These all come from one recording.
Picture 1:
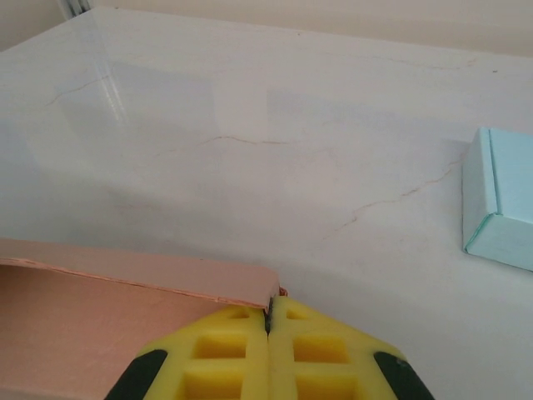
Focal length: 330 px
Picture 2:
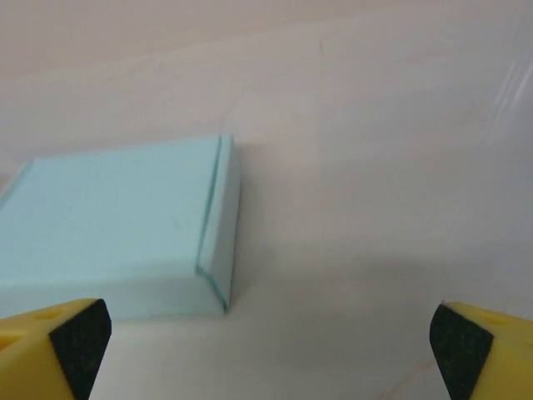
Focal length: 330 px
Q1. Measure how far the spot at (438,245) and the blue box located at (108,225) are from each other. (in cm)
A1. 18.7

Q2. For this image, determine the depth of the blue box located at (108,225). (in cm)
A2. 18.1

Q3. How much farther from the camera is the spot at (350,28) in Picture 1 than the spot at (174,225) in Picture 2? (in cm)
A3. 32.7

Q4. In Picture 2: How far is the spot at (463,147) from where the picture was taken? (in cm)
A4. 23.1

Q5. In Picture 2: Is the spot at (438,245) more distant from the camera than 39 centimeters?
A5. No.

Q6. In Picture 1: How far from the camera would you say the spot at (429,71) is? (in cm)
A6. 41.3

